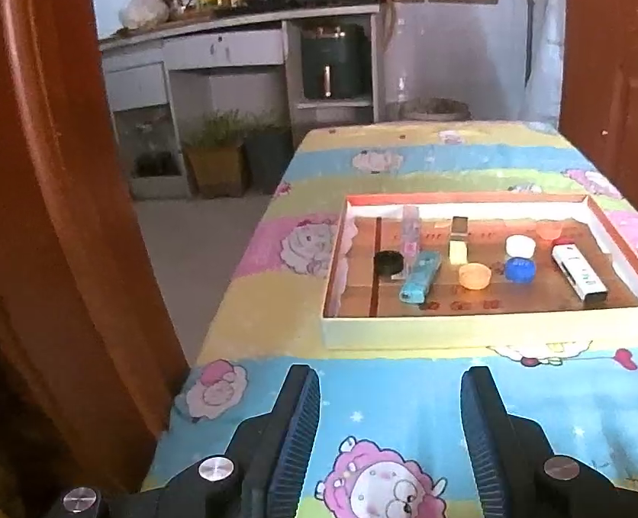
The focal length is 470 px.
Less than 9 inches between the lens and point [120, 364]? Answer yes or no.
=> No
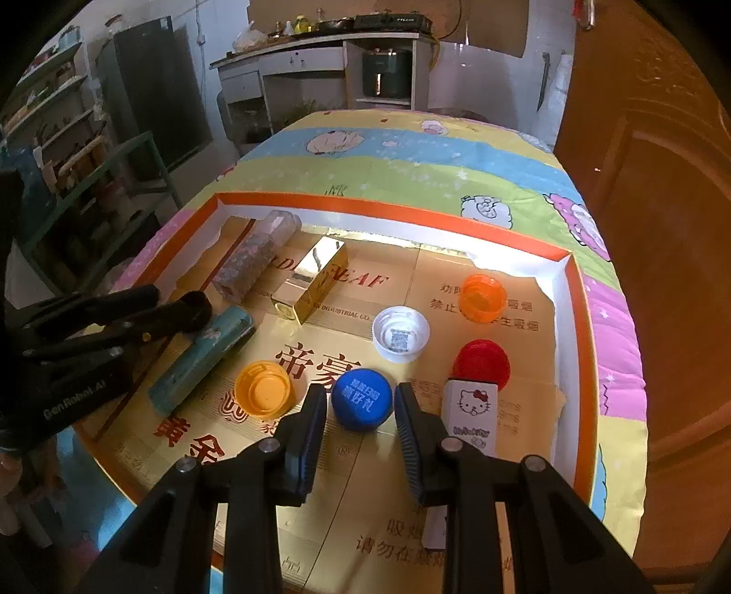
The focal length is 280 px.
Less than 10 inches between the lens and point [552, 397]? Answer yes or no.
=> Yes
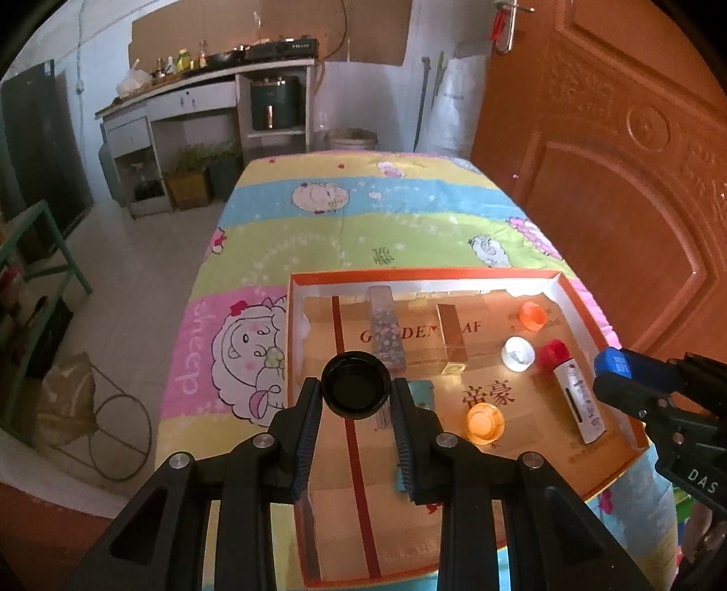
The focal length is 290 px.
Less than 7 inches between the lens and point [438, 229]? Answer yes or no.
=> No
